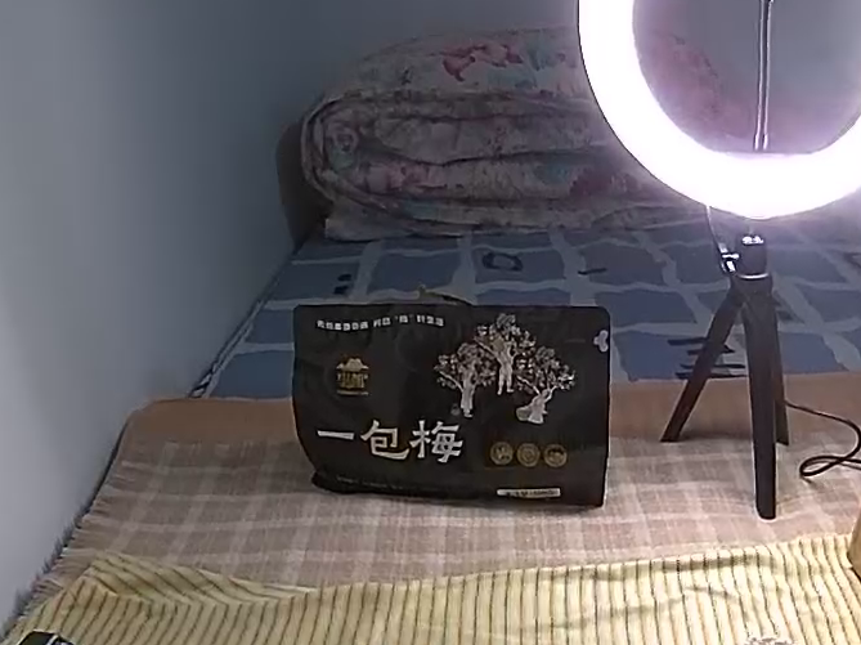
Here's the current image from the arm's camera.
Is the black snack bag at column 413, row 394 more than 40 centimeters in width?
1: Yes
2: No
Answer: 2
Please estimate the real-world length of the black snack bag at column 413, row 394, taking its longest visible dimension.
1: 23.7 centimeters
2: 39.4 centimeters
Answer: 1
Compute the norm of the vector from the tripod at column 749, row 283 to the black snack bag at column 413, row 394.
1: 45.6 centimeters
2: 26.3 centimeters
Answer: 2
